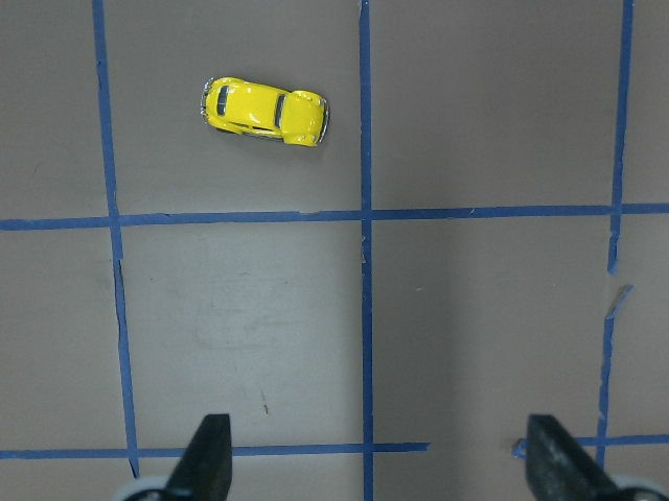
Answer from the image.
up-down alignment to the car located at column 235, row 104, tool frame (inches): up by 6.3
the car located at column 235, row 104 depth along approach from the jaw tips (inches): 11.4
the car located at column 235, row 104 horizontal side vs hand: left
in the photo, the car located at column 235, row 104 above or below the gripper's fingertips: above
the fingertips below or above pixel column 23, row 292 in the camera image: below
